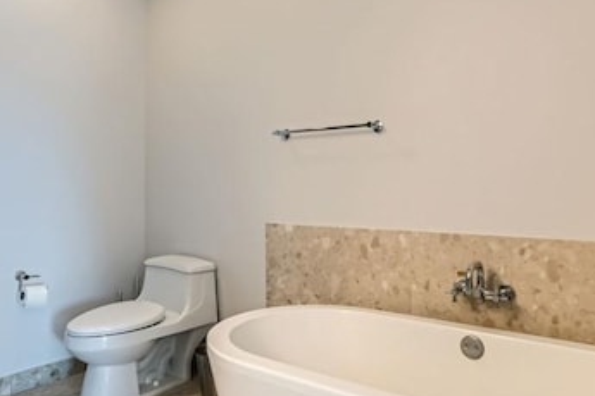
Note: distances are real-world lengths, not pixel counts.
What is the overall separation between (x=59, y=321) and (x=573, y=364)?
2.41 metres

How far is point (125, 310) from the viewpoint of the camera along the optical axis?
93.0 inches

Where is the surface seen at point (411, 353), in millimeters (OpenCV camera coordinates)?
(414, 561, 1728)

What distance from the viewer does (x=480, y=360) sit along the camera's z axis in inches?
62.4

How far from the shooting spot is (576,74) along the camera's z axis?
1547 millimetres

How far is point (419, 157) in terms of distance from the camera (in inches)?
74.5

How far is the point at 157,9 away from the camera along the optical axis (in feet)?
9.40

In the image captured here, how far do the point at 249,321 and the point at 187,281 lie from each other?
87cm

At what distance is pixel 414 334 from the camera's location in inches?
67.9

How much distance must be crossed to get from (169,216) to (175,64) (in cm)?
90

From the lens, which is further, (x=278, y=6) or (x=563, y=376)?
(x=278, y=6)

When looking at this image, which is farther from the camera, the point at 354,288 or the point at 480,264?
the point at 354,288

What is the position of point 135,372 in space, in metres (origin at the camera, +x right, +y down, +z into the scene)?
(-0.79, 0.85, 2.35)

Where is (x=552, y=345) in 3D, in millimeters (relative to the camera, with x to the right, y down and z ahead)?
(797, 457, 1482)

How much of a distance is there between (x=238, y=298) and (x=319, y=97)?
113 cm

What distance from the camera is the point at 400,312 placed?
77.8 inches

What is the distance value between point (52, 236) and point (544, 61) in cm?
246

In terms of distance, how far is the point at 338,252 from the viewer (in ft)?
7.02

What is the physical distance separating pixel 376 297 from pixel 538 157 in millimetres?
857

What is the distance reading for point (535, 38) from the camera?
63.7 inches

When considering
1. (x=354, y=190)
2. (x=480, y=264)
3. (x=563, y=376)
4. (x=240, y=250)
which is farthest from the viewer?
(x=240, y=250)

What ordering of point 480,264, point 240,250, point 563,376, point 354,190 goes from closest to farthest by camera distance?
point 563,376 → point 480,264 → point 354,190 → point 240,250

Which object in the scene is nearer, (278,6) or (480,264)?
(480,264)
